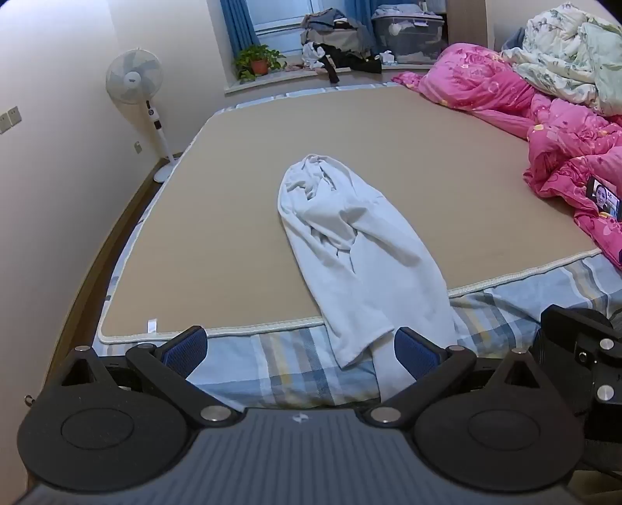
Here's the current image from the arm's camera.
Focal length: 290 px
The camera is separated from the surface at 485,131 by 80.1 cm.
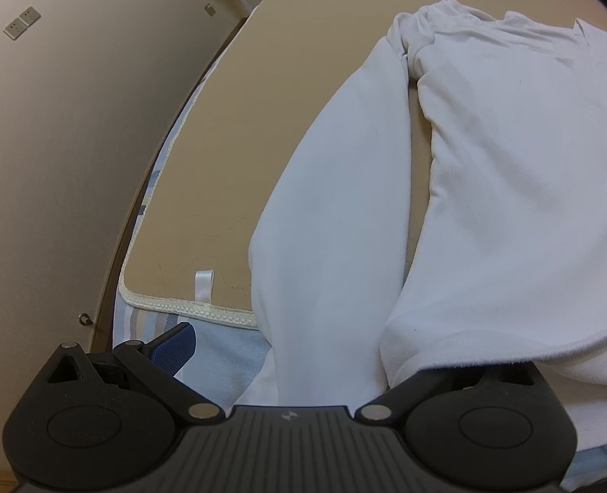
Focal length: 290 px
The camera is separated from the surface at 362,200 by 21.3 cm.
